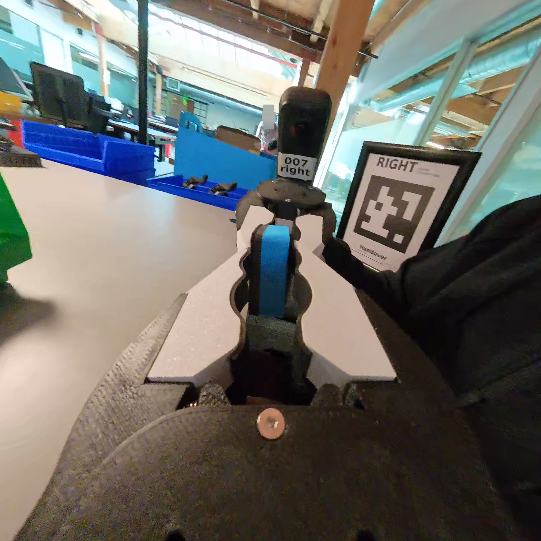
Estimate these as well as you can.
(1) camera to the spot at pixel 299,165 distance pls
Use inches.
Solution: 9.3 inches
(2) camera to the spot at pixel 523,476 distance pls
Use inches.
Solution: 6.1 inches
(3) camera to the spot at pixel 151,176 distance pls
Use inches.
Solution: 33.9 inches
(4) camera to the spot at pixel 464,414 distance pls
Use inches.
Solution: 7.7 inches
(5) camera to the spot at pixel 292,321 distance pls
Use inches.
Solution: 11.1 inches
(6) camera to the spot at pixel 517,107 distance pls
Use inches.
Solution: 59.4 inches
